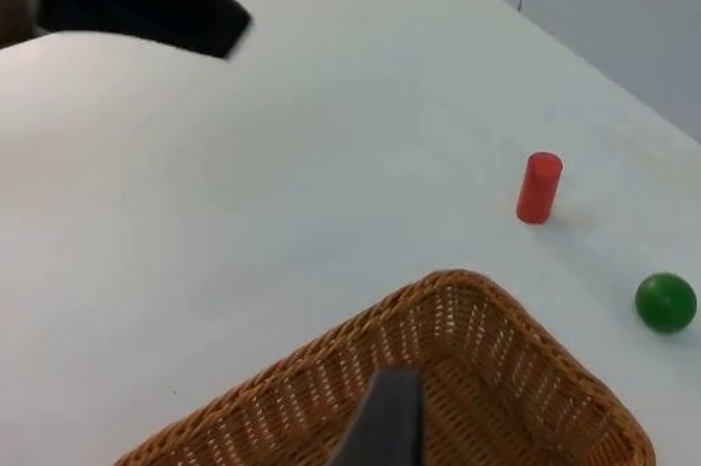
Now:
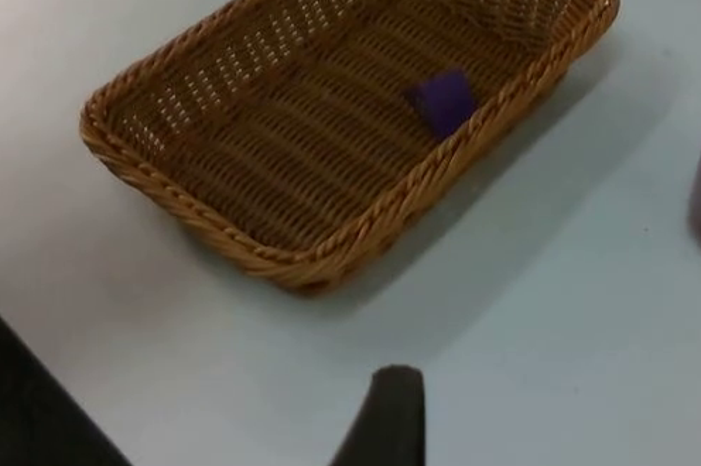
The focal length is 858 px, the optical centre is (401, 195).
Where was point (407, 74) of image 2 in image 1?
[431, 460]
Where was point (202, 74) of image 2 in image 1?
[228, 437]
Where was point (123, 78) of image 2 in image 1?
[149, 448]
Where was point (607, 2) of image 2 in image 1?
[641, 465]
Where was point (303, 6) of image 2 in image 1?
[343, 368]
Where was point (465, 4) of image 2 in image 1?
[504, 388]
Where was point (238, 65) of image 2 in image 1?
[265, 426]
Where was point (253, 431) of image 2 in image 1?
out of view
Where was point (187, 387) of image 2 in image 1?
out of view
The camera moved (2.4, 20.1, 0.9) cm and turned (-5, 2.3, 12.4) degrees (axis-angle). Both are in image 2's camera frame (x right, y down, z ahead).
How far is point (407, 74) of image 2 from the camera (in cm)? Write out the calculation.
Same point in image 1: (431, 460)
Lens distortion: small
With the camera's turn undone = (431, 460) rotated by (5, -2.3, -12.4) degrees = (443, 372)
Disparity in y = 372 - 74 = 298 px
Pixels from centre = 372 - 195 = 177 px
Depth = (focal length * move down - pixels from centre * move ahead) / disparity = (858 * 20.1 - 177 * 0.9) / 298 = (17245.8 - 159.3) / 298 = 17086.5 / 298 = 57.3 cm
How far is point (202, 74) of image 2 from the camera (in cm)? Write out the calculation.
Same point in image 1: (228, 437)
Lens distortion: small
With the camera's turn undone = (228, 437) rotated by (5, -2.3, -12.4) degrees = (244, 394)
Disparity in y = 394 - 74 = 320 px
Pixels from centre = 394 - 195 = 199 px
Depth = (focal length * move down - pixels from centre * move ahead) / disparity = (858 * 20.1 - 199 * 0.9) / 320 = (17245.8 - 179.1) / 320 = 17066.7 / 320 = 53.3 cm
